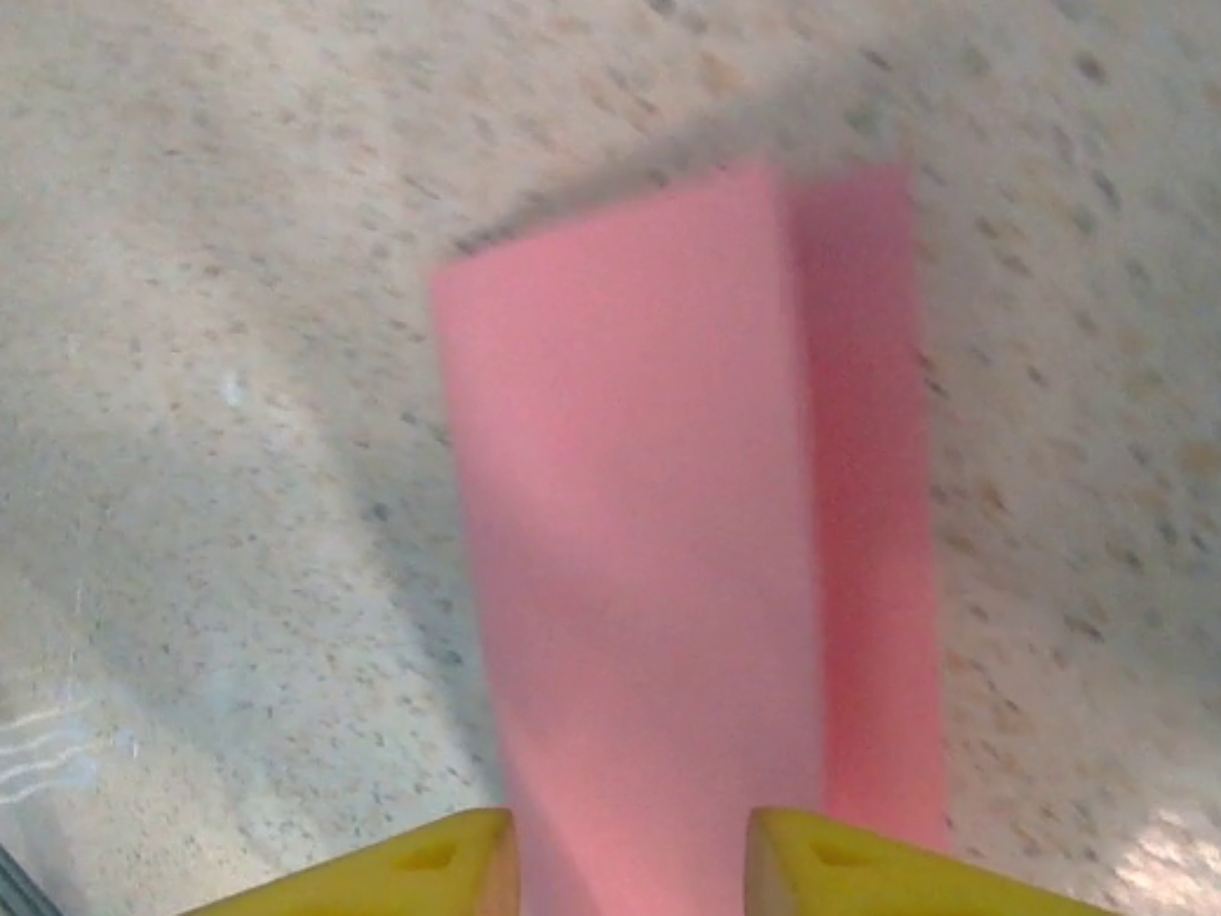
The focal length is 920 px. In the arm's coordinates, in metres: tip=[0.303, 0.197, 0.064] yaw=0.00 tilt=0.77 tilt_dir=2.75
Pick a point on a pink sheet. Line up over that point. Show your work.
Pink sheet: pixel (625, 360)
Going straight down, the gripper lands at: (883, 693)
Offset right in the picture ≈ -0.047 m
Offset up in the picture ≈ 0.047 m
Picture right, in the arm's axes = (cos(yaw), sin(yaw)) = (cos(0.00), sin(0.00)) = (1.000, 0.000)
Picture up, in the arm's axes = (-sin(yaw), cos(yaw)) = (0.000, 1.000)
Move = offset right × picture right + offset up × picture up = -0.047 × (1.000, 0.000) + 0.047 × (0.000, 1.000) = (-0.047, 0.047) m
Goal = tip + move = (0.303, 0.197) + (-0.047, 0.047) = (0.256, 0.244) m
Length of the move = √((-0.047)² + 0.047²) = 0.066 m
Lined up to begin with (within 0.02 m)? 0.066 ≥ 0.02, so no
